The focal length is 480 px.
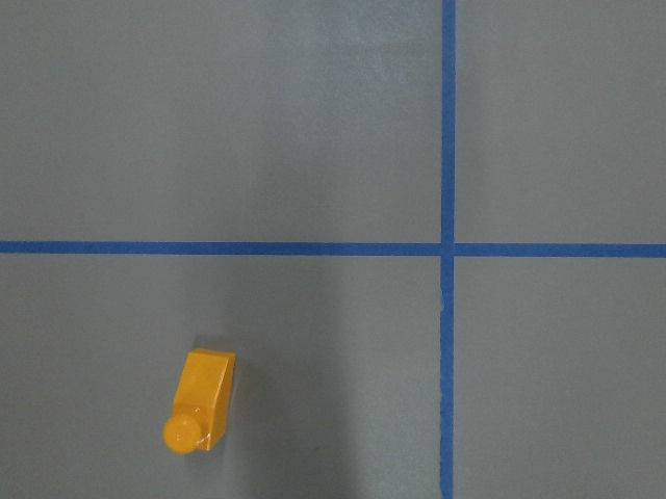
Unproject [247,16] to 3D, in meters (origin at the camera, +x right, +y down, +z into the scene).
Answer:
(-0.069, -0.185, 0.383)

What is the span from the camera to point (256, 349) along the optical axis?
1.234ft

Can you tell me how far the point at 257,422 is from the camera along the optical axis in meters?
0.375

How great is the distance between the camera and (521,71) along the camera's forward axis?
36.6 cm

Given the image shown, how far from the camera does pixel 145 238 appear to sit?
385 millimetres

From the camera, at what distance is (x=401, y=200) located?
0.370 metres

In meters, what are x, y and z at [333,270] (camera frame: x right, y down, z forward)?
(-0.001, 0.018, 0.373)

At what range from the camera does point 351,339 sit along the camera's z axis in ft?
1.216

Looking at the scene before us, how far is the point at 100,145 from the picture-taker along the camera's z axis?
390 mm

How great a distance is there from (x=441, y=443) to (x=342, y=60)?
0.304 metres

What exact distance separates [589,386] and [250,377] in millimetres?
256

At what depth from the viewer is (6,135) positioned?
0.396m

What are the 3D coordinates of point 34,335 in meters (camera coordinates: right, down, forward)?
(-0.243, 0.071, 0.390)

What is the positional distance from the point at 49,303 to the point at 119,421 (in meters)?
0.111

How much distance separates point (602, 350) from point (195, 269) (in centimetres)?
31.5

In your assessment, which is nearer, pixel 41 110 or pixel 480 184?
pixel 480 184

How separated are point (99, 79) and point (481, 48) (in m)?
0.305

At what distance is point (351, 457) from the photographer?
36.8 cm

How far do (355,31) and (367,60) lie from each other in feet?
0.083

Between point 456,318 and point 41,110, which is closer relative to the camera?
point 456,318
